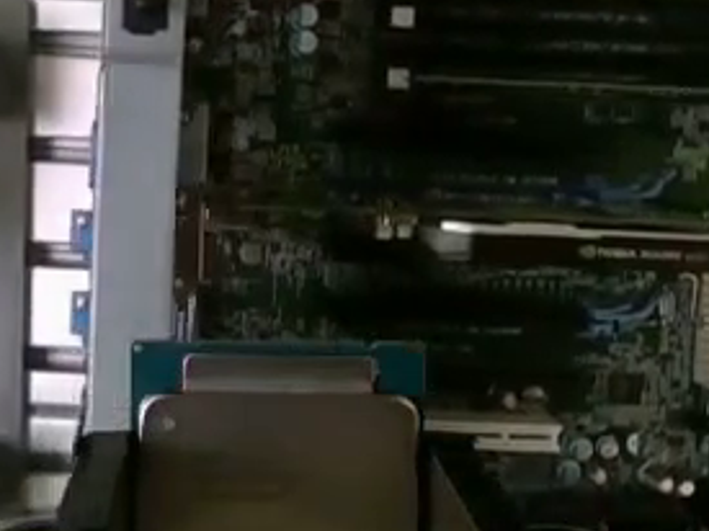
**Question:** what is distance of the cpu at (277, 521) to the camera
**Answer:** The cpu at (277, 521) sits about 16.1 cm away.

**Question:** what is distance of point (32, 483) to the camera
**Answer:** Point (32, 483) sits about 38.0 cm away.

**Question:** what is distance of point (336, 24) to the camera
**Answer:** Point (336, 24) sits about 35.2 cm away.

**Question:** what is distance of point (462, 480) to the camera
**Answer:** Point (462, 480) sits about 14.7 cm away.

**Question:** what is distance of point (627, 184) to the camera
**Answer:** Point (627, 184) sits about 37.5 cm away.

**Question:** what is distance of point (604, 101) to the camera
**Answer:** Point (604, 101) sits about 37.0 cm away.

